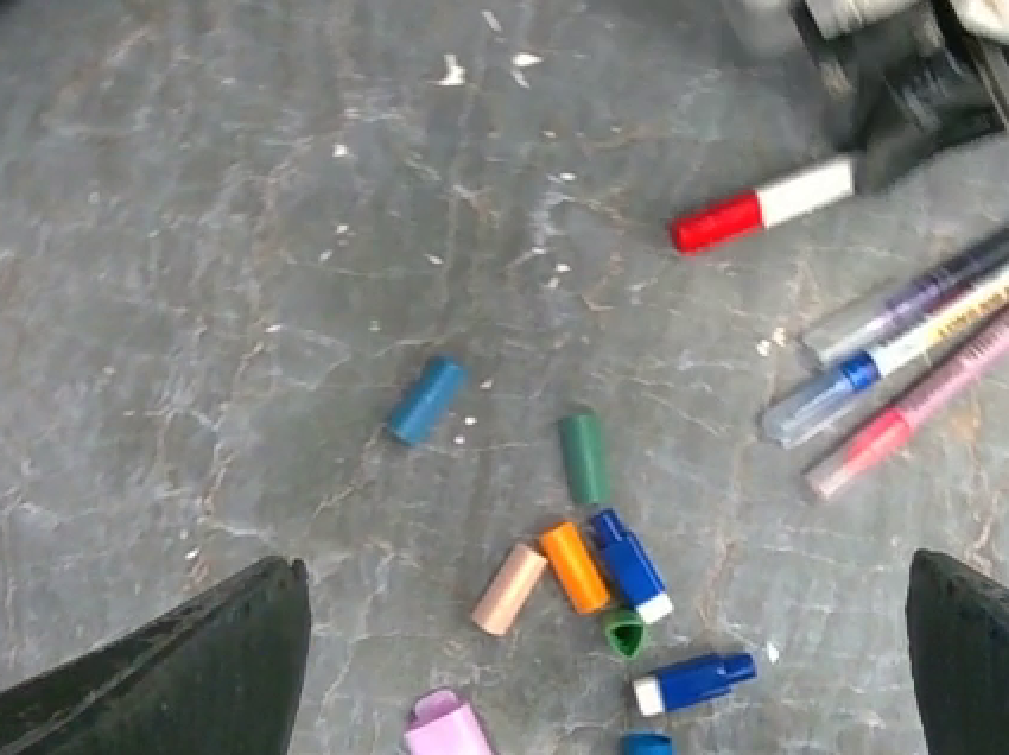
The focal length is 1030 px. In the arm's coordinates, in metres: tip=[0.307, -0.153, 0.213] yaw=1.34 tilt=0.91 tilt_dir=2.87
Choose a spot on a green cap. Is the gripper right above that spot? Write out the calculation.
Green cap: pixel (582, 447)
Spot straight below the gripper: (580, 517)
Gap right in the picture: about 0.001 m
Gap up in the picture: about 0.024 m
Picture right, in the arm's axes = (cos(yaw), sin(yaw)) = (cos(1.34), sin(1.34)) = (0.229, 0.973)
Picture up, in the arm's axes = (-sin(yaw), cos(yaw)) = (-0.973, 0.229)
Move = gap right * picture right + gap up * picture up = 0.001 * (0.229, 0.973) + 0.024 * (-0.973, 0.229) = (-0.023, 0.006) m
Goal = tip + move = (0.307, -0.153) + (-0.023, 0.006) = (0.284, -0.147) m
Length of the move = sqrt((-0.023)^2 + 0.006^2) = 0.024 m
Lined up (within 0.02 m)? 0.024 >= 0.02, so no
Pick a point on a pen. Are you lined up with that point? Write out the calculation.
Pen: pixel (813, 404)
Spot straight below the gripper: (580, 517)
Gap right in the picture: about 0.080 m
Gap up in the picture: about 0.037 m
Picture right, in the arm's axes = (cos(yaw), sin(yaw)) = (cos(1.34), sin(1.34)) = (0.229, 0.973)
Picture up, in the arm's axes = (-sin(yaw), cos(yaw)) = (-0.973, 0.229)
Move = gap right * picture right + gap up * picture up = 0.080 * (0.229, 0.973) + 0.037 * (-0.973, 0.229) = (-0.018, 0.086) m
Goal = tip + move = (0.307, -0.153) + (-0.018, 0.086) = (0.289, -0.067) m
Length of the move = sqrt((-0.018)^2 + 0.086^2) = 0.088 m
Lined up (within 0.02 m)? 0.088 >= 0.02, so no
